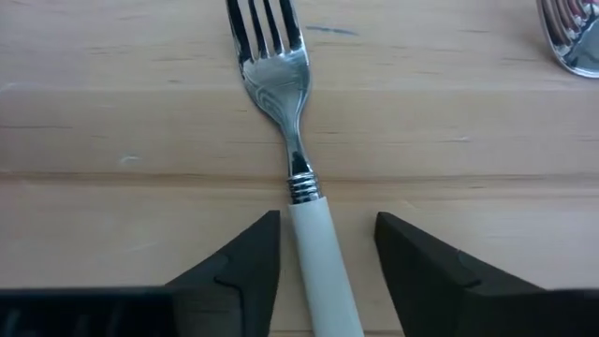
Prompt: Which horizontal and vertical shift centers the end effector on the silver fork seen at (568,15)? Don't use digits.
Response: eight centimetres right, seven centimetres up

